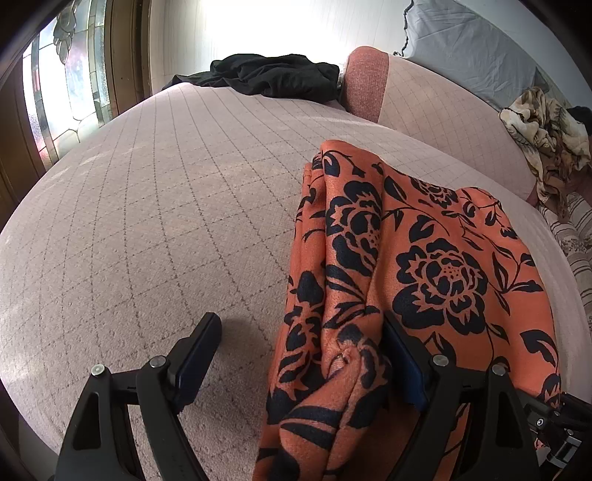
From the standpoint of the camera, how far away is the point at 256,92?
344 mm

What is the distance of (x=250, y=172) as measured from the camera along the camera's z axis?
0.677 feet

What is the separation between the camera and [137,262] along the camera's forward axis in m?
0.129

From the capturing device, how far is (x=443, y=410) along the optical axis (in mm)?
43

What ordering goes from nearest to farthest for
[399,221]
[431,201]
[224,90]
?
[399,221] → [431,201] → [224,90]

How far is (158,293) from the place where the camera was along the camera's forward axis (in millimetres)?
118

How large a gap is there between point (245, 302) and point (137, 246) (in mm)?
93

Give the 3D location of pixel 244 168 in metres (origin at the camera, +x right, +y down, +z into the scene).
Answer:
(-0.049, -0.084, 0.210)

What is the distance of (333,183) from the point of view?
119mm

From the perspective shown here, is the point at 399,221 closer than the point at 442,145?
Yes

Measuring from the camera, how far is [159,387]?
0.054m

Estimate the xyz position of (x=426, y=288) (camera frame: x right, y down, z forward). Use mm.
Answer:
(71, 18, 107)

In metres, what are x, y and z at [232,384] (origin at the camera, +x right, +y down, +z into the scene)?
(-0.030, 0.063, 0.094)

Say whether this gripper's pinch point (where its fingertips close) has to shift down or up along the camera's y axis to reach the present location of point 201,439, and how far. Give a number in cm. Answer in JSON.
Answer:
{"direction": "down", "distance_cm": 5.2}

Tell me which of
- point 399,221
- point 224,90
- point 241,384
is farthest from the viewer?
point 224,90

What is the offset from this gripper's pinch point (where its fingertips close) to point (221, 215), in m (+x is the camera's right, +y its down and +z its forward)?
(-0.056, -0.064, 0.035)

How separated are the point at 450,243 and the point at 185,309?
170mm

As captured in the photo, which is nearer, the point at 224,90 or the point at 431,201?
the point at 431,201

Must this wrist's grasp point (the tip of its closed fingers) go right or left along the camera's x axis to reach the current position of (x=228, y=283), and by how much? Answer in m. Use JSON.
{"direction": "left", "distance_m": 0.039}

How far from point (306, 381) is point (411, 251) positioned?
8.9 centimetres

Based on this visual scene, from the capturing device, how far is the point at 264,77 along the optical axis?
32.6cm

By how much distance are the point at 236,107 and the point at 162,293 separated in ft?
1.165

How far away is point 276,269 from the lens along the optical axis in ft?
0.460

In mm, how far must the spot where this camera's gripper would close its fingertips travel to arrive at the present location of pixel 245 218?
80

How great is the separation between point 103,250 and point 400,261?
8.13 inches

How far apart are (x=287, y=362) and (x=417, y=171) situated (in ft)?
1.071

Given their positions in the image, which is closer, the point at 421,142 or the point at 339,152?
the point at 339,152
